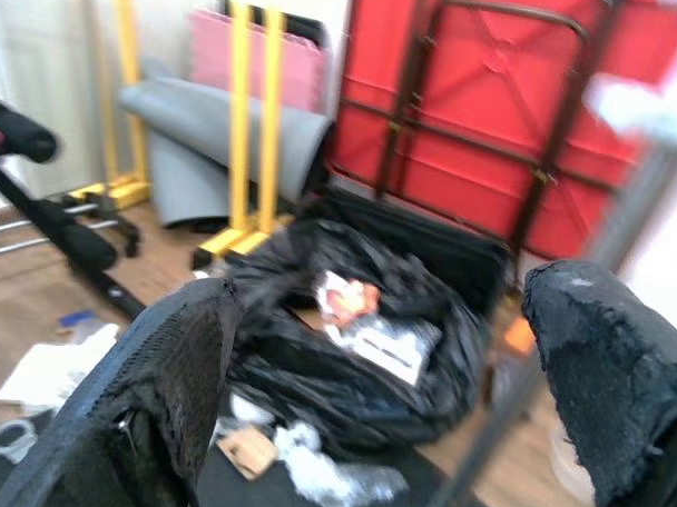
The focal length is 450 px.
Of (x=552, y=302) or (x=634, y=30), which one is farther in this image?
(x=634, y=30)

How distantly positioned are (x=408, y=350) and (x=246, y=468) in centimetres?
35.6

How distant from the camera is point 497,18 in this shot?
3.199ft

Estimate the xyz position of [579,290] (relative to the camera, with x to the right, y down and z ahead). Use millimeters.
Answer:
(43, 7, 83)

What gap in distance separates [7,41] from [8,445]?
979 mm

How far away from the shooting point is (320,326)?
89.8 cm

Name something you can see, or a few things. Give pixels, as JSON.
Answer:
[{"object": "blurred pole", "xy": [530, 394]}]

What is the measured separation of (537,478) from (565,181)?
2.040 feet

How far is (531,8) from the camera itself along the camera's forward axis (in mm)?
931

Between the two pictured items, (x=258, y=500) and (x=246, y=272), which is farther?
(x=246, y=272)

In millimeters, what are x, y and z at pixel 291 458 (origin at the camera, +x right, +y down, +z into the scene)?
(-80, 348, 777)

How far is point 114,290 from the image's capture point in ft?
3.401

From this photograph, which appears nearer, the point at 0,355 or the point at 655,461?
the point at 655,461

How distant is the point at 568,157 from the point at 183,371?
43.14 inches

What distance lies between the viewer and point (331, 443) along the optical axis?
0.784m

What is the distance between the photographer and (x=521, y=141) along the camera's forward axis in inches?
41.16

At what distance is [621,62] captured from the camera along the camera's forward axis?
892 mm

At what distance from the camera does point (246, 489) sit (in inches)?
29.48
